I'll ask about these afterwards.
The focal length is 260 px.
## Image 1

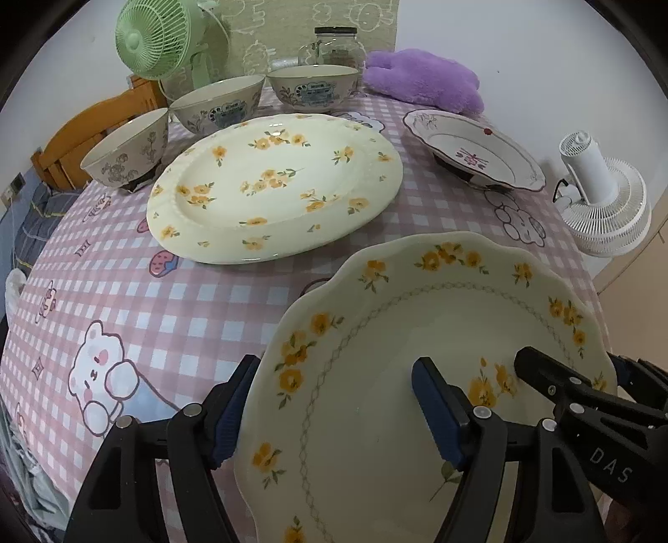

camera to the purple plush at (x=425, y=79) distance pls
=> 0.308 m
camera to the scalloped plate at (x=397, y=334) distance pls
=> 0.124 m
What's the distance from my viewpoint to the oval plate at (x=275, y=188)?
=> 0.202 m
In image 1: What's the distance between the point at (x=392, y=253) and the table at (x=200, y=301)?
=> 0.119 m
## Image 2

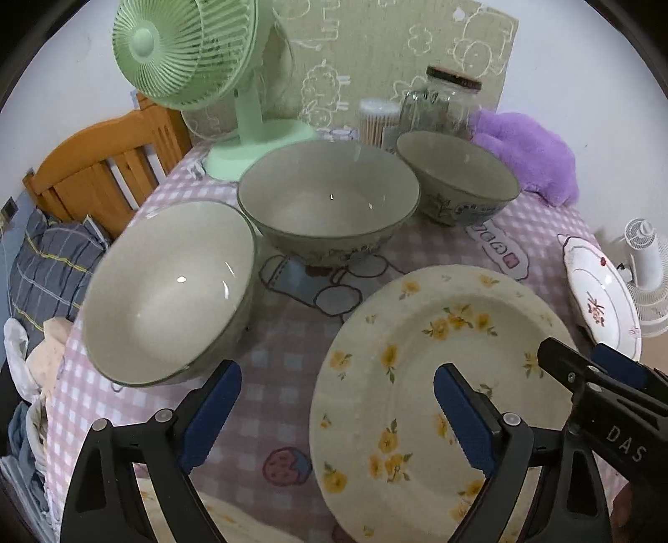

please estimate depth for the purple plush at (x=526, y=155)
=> 0.256 m
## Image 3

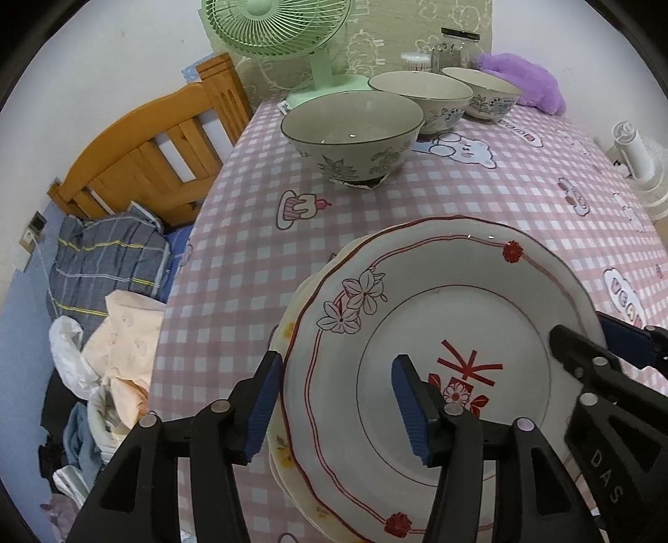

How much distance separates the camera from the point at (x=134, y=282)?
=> 0.557 m
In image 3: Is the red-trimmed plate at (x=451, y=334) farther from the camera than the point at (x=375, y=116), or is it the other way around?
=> The point at (x=375, y=116)
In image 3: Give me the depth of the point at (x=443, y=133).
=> 0.269 m
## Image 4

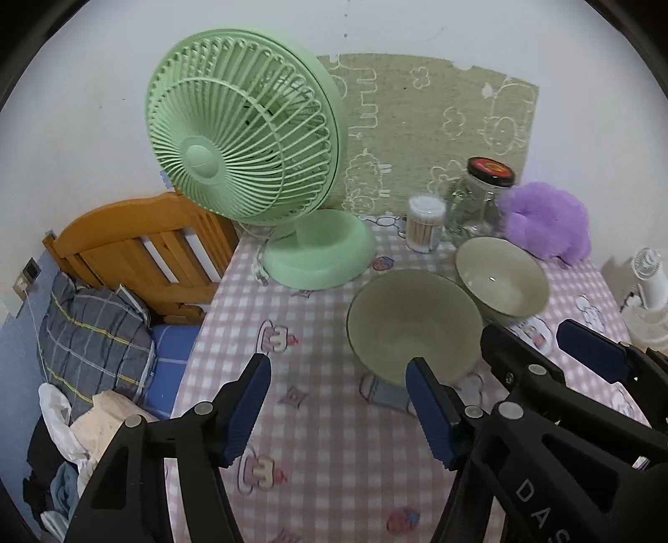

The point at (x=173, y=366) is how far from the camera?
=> 0.591 m
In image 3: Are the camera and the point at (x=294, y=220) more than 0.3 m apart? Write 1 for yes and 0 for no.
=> 0
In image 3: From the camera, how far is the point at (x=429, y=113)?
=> 0.210 m
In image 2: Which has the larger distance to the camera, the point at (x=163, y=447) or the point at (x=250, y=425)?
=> The point at (x=250, y=425)
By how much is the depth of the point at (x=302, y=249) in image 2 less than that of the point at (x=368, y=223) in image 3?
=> 0.065 m
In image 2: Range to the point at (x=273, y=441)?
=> 0.137 m
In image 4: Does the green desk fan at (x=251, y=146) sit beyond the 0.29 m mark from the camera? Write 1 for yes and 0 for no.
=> 0
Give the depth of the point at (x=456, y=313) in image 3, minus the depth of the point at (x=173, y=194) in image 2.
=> -0.136 m
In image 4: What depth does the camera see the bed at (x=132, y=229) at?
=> 0.464 m
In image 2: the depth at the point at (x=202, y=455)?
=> 0.065 m
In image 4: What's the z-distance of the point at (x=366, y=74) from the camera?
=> 0.260 m
